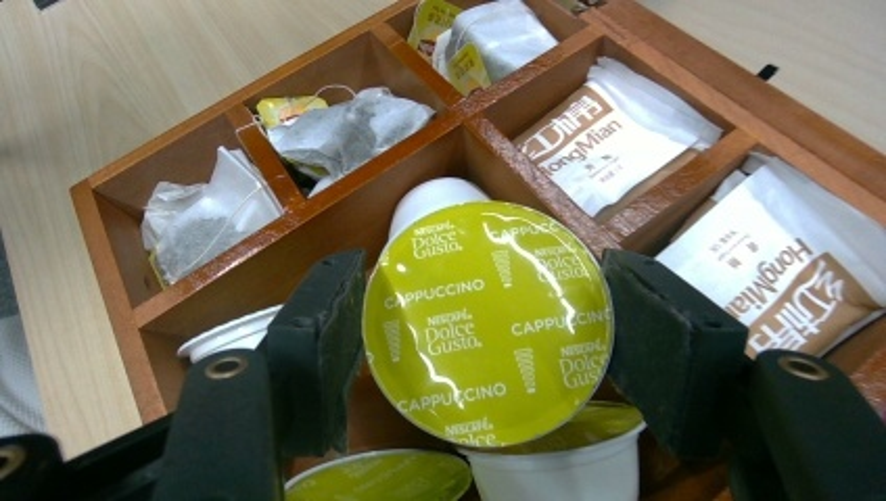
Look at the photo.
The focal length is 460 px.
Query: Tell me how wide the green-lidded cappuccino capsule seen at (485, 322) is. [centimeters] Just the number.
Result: 4.9
